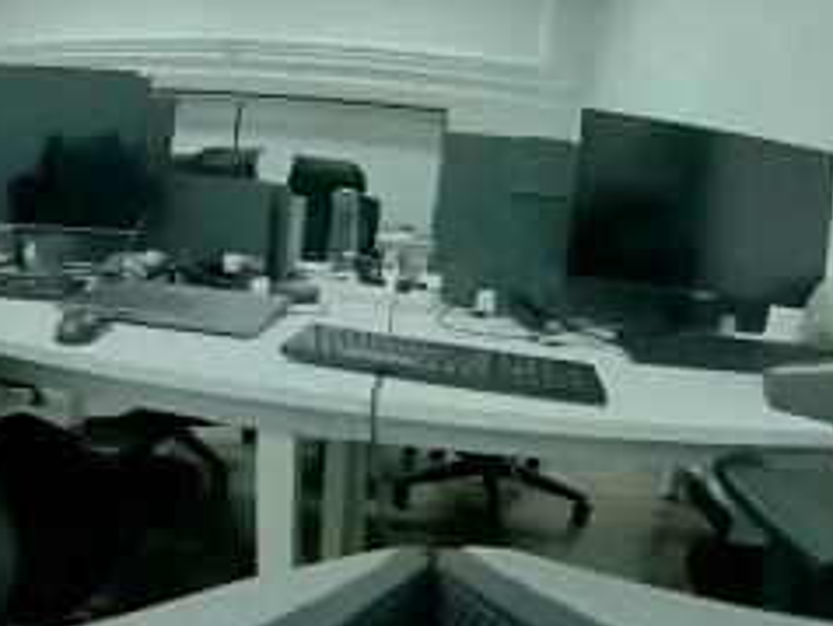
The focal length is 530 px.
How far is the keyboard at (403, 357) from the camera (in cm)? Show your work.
True span ≈ 43.4 cm
Opposite edges: (289, 341), (604, 387)
Span in pixels = √((604 − 289)² + (387 − 341)²) = 318 px
Distance = focal length × true span / span in pixels = 530 × 43.4 / 318 = 72.3 cm
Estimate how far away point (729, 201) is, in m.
1.024
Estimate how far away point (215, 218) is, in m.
1.152
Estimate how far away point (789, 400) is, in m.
0.255
